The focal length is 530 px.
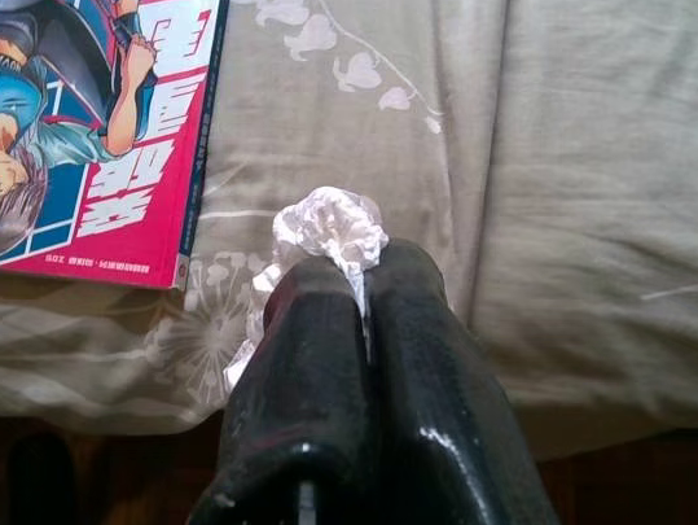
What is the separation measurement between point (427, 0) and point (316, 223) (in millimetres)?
228

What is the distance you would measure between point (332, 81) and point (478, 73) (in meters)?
0.077

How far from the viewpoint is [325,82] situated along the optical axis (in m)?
0.273

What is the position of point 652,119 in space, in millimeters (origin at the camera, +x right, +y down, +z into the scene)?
(160, -75, 281)

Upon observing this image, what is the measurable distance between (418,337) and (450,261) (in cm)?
20.5

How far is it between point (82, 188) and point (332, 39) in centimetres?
14.9

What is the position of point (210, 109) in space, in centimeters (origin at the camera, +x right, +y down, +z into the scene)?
(-7.1, -7.7, 26.3)

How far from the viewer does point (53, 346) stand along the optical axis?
260 mm

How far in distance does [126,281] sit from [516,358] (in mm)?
201

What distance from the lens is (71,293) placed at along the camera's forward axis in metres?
0.255

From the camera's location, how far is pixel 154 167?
0.822ft

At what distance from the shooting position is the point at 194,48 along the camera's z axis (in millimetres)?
264

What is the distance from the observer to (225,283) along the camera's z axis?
0.255 meters

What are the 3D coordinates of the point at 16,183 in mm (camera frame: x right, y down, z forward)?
(-162, -38, 247)

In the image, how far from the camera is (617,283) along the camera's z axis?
0.271 meters

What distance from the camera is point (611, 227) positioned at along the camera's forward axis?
0.891 feet

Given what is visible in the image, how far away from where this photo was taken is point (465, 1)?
28.2 cm

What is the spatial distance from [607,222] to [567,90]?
0.074 meters
